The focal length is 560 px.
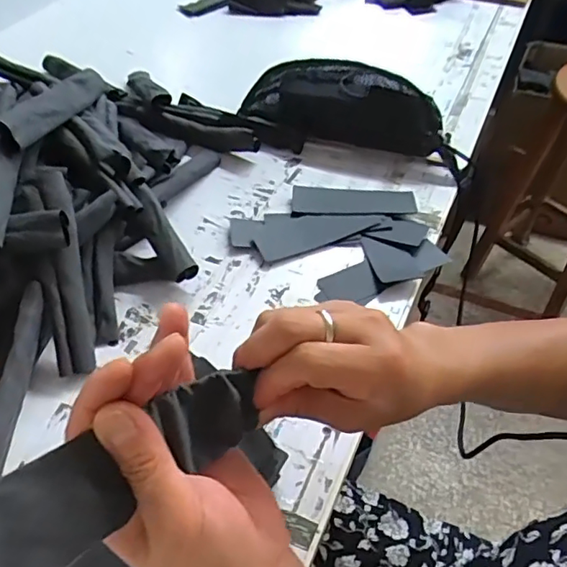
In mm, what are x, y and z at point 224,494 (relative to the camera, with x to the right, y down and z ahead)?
(-27, 97, 256)

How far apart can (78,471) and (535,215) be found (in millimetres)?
1625

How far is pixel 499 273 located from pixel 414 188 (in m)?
1.12

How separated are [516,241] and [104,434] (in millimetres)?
1613

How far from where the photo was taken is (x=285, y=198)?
699mm

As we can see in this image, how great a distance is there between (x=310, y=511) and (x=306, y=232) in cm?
32.0

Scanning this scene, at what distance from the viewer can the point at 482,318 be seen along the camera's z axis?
1617mm

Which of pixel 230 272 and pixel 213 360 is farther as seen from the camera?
pixel 230 272

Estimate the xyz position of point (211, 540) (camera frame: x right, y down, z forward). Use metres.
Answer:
(-0.031, 0.111, 0.240)

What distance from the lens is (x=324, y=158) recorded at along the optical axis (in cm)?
77.4

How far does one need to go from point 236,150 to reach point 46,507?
597mm

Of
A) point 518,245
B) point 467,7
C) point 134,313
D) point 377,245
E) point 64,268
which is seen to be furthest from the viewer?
point 518,245

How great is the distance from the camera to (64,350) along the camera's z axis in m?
0.51

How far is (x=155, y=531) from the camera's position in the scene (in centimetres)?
24.0

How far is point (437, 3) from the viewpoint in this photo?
3.496 feet

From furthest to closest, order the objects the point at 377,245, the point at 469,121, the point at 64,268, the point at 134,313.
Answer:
the point at 469,121, the point at 377,245, the point at 134,313, the point at 64,268

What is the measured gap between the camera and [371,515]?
23.12 inches

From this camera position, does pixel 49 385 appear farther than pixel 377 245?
No

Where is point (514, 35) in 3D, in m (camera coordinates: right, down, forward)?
(0.415, -0.444, 1.001)

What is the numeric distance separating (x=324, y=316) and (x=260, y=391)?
4.9cm

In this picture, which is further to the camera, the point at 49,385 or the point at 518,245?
the point at 518,245

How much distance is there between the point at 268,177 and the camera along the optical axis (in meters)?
0.73

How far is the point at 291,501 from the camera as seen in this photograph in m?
0.45
